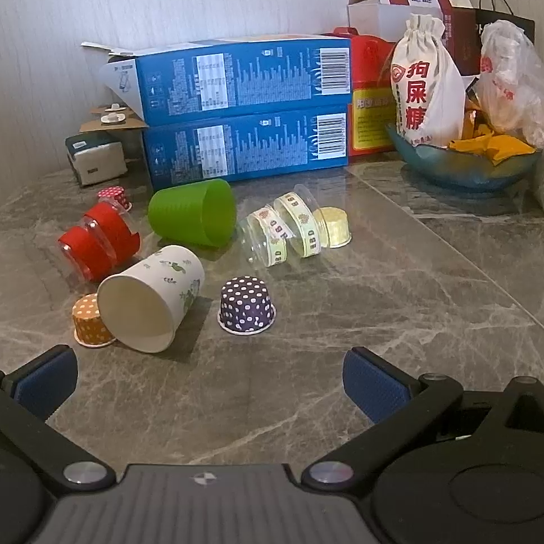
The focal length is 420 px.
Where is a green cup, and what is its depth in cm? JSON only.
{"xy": [194, 218], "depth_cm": 43.2}
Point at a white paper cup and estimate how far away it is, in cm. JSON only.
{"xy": [152, 300], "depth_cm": 30.5}
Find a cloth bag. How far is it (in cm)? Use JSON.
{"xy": [421, 81], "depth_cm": 46.7}
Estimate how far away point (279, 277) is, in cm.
39.9
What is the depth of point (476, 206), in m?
0.47
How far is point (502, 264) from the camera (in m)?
0.36
